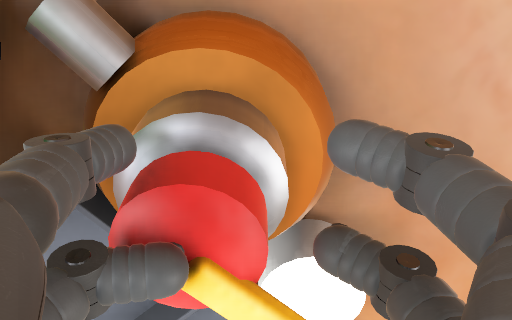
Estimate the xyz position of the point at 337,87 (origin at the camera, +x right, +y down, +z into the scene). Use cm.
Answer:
(4.1, -3.7, 21.6)

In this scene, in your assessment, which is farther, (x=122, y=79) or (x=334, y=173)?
(x=334, y=173)

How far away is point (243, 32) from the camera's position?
0.174m

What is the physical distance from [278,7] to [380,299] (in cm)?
13.7

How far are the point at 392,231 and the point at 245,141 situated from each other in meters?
0.145

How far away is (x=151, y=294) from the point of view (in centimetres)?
11.8

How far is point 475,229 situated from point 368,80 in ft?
0.467

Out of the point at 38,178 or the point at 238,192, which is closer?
the point at 38,178

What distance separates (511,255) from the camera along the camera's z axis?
2.67 inches

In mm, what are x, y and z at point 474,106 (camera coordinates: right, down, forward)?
(114, -28, 221)

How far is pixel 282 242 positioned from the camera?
24.0cm

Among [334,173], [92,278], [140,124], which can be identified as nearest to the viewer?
[92,278]

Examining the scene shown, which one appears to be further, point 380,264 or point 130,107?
point 130,107

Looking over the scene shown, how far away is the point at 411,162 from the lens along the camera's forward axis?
10.3 centimetres

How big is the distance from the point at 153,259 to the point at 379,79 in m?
0.149

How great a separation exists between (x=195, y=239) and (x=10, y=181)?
6.1 cm

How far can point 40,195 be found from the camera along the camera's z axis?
0.263 ft

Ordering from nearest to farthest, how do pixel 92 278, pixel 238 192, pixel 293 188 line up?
pixel 92 278 < pixel 238 192 < pixel 293 188

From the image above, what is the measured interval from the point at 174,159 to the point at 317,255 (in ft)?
0.184

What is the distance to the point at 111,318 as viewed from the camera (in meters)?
0.289

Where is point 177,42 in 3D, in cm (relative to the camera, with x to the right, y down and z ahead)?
(-3.1, -4.7, 17.0)

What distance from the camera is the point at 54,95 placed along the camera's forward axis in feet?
0.717

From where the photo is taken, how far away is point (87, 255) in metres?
0.116
